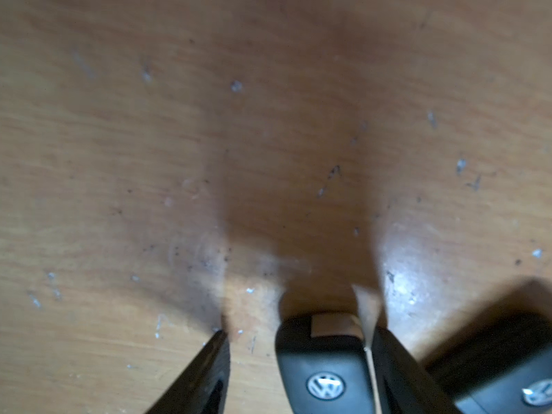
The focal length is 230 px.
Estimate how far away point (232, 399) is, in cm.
11.3
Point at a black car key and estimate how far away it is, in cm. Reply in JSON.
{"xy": [322, 360], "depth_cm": 7.6}
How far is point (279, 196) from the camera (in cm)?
7.1
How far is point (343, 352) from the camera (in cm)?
7.5
